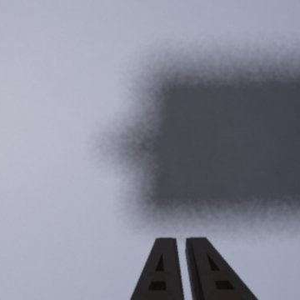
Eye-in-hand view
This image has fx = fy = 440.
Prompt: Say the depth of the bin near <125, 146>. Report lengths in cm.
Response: 15 cm

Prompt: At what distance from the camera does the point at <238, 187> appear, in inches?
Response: 6 in

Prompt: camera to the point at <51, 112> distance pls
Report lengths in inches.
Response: 6 in

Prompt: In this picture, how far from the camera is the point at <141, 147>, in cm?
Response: 15 cm

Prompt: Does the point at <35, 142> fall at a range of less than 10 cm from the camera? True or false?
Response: False

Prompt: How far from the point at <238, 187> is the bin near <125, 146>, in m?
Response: 0.04 m

